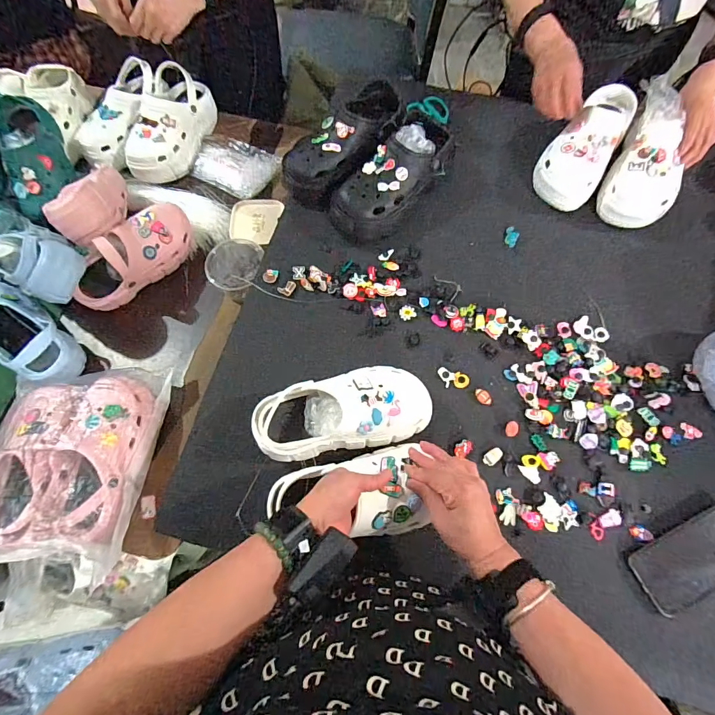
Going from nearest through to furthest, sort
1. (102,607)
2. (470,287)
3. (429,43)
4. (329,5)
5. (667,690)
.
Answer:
1. (667,690)
2. (470,287)
3. (102,607)
4. (429,43)
5. (329,5)

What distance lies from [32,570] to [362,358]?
0.748m

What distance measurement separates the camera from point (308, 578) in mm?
372

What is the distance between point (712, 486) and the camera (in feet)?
1.858

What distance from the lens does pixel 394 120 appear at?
2.359 ft

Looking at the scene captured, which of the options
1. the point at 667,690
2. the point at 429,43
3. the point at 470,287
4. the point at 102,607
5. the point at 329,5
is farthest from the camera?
the point at 329,5

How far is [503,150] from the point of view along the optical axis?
2.646 feet

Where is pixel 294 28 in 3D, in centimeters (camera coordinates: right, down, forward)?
(-23.8, -124.6, 151.4)

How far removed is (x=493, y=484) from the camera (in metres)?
0.583

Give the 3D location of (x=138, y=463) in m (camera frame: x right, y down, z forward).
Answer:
(-0.363, 0.176, 0.662)

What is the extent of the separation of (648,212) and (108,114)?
108.2cm

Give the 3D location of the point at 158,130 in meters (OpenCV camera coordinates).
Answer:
(-0.429, -0.488, 0.860)

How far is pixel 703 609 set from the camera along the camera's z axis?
20.27 inches

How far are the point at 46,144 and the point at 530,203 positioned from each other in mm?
956

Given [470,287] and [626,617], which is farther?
[470,287]

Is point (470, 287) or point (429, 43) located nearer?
point (470, 287)

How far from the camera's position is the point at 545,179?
71.2 cm

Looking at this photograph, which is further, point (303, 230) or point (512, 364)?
point (303, 230)

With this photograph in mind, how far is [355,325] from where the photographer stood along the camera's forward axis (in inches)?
26.46

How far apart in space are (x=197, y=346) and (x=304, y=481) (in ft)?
1.392

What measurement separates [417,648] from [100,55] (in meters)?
1.884

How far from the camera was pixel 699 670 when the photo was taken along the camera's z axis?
1.615ft

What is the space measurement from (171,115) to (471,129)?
0.649 meters
